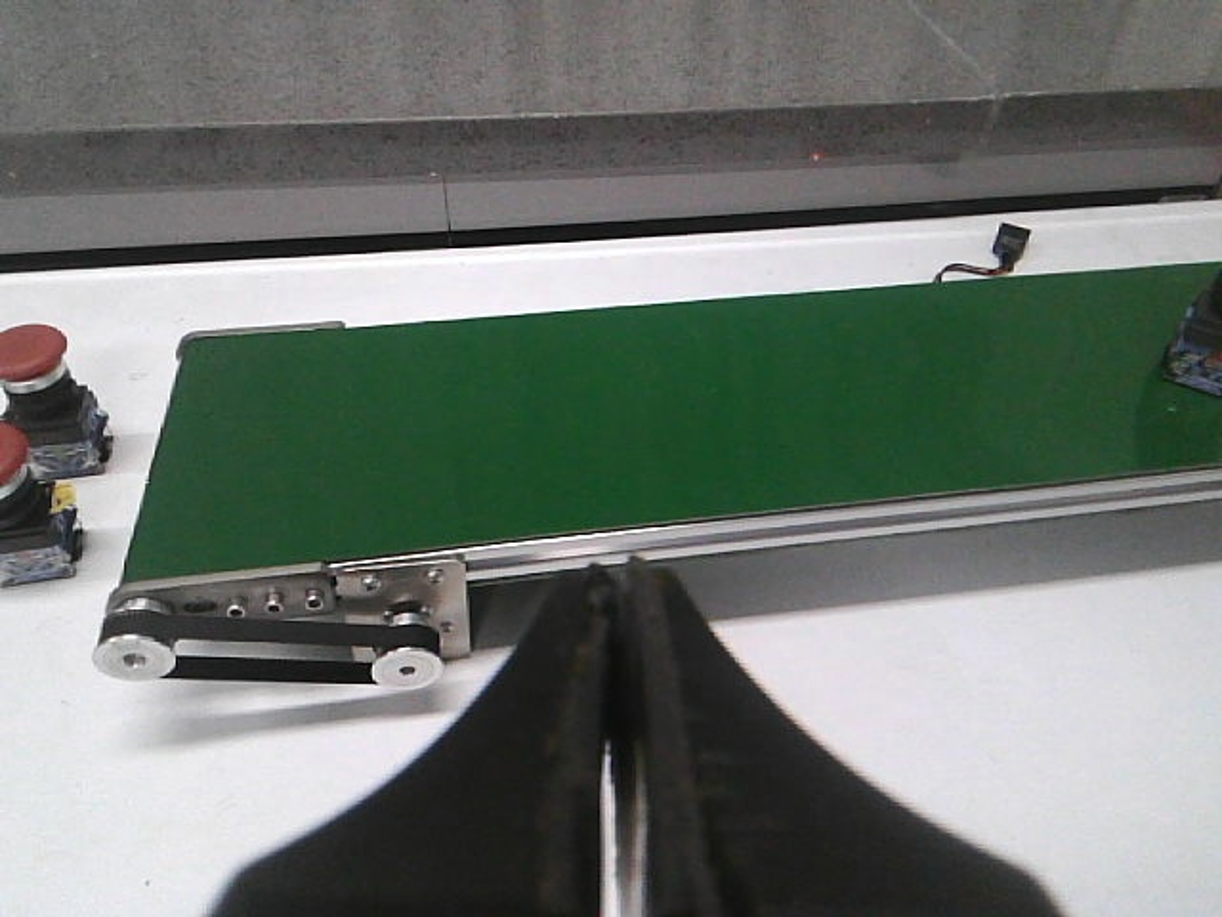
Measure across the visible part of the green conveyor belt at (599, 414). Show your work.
True span ≈ 46.9 cm
Endpoints: (155, 461), (1159, 357)
Span in the image = sqrt((1159 - 155)^2 + (461 - 357)^2) = 1009 px
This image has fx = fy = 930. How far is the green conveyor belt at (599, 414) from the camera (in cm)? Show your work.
Depth = focal length * true span / span in the image = 930 * 46.9 / 1009 = 43.2 cm
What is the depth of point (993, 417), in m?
0.433
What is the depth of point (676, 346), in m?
0.465
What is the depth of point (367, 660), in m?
0.375
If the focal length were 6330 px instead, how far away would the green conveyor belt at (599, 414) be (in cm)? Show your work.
Depth = focal length * true span / span in the image = 6330 * 46.9 / 1009 = 294.2 cm
